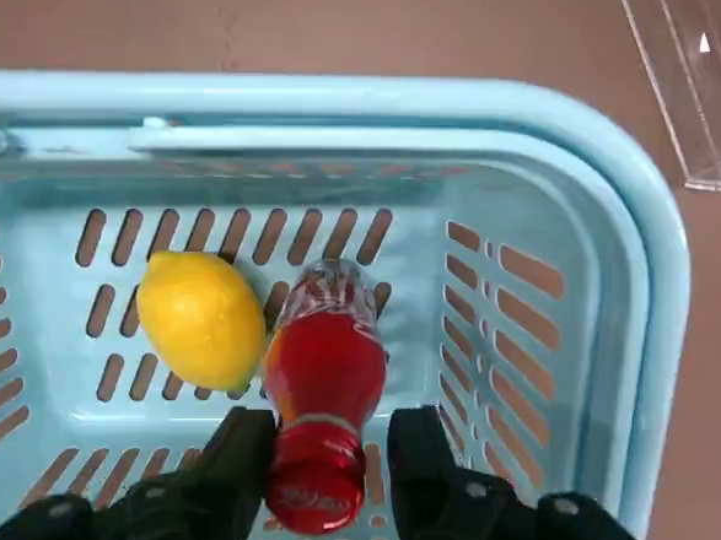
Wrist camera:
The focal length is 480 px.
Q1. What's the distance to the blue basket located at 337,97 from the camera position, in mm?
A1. Approximately 111mm.

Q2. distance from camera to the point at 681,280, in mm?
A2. Roughly 124mm from the viewpoint.

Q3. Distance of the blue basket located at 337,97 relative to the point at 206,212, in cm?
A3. Close to 20.3cm.

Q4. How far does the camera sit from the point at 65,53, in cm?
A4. Estimated at 26.9cm.

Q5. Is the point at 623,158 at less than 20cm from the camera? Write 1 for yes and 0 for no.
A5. 1

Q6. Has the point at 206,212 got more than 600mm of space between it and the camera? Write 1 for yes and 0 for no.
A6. 0

